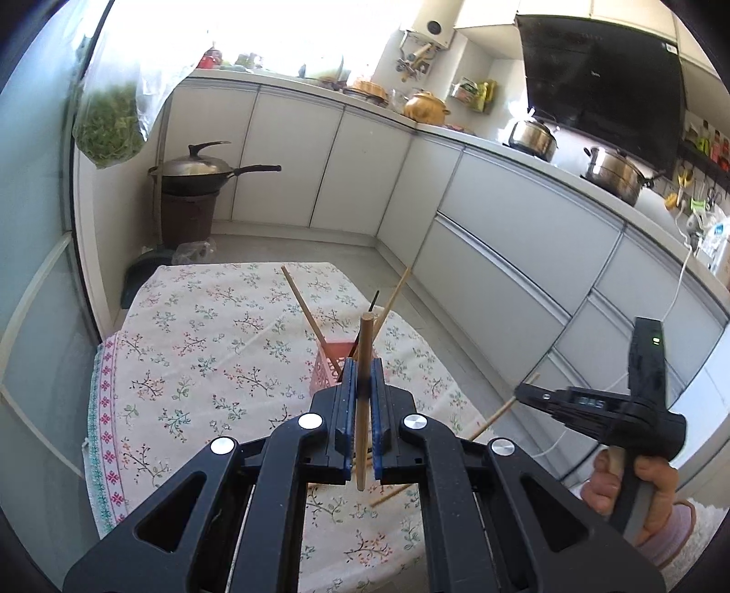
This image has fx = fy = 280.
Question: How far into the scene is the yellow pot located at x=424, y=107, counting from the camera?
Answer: The yellow pot located at x=424, y=107 sits about 45.1in away.

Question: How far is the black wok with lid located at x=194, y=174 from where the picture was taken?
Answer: Close to 29.2in.

